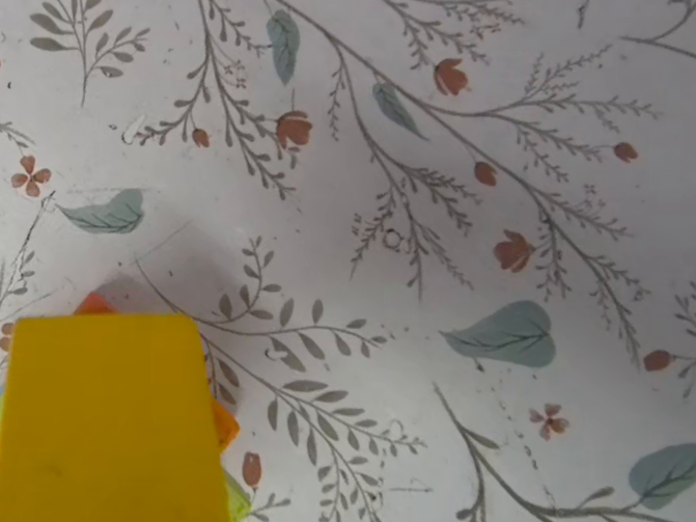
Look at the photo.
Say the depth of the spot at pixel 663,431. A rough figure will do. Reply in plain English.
Along the camera's viewing axis, the spot at pixel 663,431 is 26 cm out.
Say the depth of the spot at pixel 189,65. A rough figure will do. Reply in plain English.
Along the camera's viewing axis, the spot at pixel 189,65 is 22 cm out.
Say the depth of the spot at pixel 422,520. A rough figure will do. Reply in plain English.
Along the camera's viewing axis, the spot at pixel 422,520 is 24 cm out.
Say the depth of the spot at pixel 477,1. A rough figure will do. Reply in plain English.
Along the camera's viewing axis, the spot at pixel 477,1 is 25 cm out.
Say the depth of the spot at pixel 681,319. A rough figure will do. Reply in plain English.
Along the camera's viewing axis, the spot at pixel 681,319 is 27 cm out.
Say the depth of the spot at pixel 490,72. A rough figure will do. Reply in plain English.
Along the camera's viewing axis, the spot at pixel 490,72 is 25 cm out.
